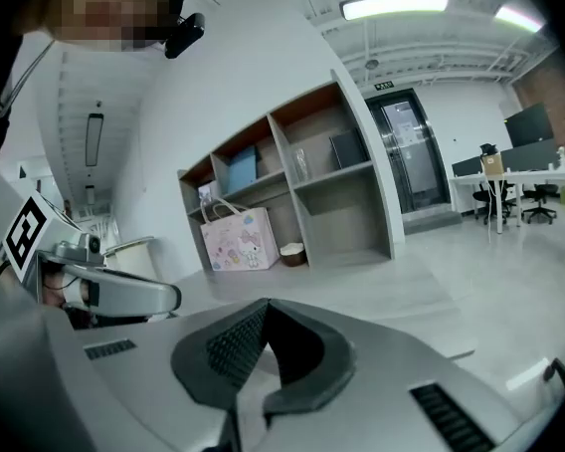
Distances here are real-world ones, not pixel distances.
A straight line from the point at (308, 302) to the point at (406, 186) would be 3110 millimetres long.
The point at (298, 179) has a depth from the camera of 542 millimetres.
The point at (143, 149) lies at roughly 1152 millimetres from the camera.
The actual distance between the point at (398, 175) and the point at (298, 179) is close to 2843 millimetres.
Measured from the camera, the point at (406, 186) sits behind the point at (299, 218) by 1817 millimetres.
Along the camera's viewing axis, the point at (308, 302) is 314 millimetres out.
